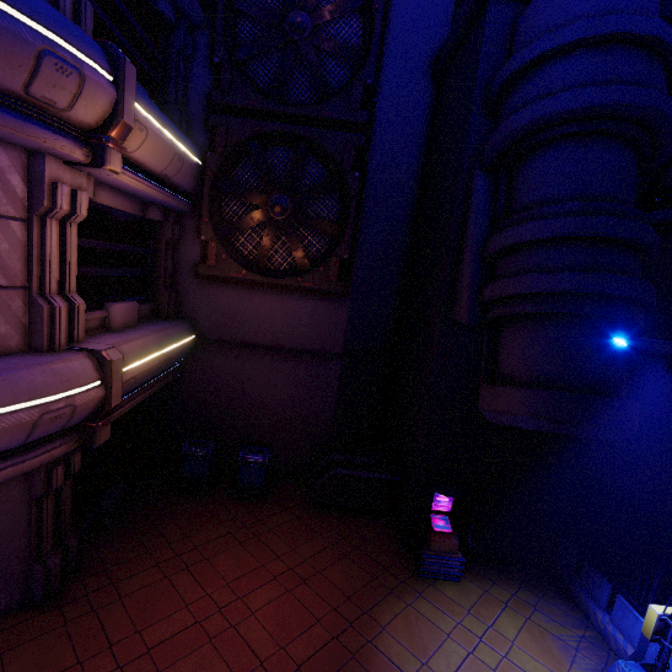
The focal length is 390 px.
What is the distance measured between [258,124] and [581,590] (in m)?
13.2

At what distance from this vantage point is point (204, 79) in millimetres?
10563

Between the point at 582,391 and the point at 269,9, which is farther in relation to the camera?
the point at 269,9

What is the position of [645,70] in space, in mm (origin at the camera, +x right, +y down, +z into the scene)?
(5319, -4564, 7090)

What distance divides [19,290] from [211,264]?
4.95 m

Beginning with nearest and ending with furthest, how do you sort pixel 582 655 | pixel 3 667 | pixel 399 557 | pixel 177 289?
1. pixel 3 667
2. pixel 582 655
3. pixel 399 557
4. pixel 177 289

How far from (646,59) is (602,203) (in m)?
2.68

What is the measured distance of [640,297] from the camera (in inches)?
264

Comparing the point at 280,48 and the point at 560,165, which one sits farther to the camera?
the point at 280,48

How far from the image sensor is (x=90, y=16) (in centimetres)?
613

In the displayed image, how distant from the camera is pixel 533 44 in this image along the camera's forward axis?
298 inches

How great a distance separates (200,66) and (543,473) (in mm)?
13708

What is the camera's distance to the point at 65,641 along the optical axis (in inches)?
244

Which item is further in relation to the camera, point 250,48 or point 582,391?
point 250,48

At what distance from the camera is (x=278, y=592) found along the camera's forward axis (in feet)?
25.7

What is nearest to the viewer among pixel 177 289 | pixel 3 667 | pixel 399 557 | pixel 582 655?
pixel 3 667

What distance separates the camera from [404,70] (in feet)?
37.7

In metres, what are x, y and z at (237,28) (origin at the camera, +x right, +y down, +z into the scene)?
(-2.51, -7.74, 10.01)

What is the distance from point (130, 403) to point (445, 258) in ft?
26.2

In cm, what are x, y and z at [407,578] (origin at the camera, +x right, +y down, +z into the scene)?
(159, 547, 881)

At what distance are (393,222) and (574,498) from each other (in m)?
9.04

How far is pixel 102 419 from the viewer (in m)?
6.75

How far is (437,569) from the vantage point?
8871 mm
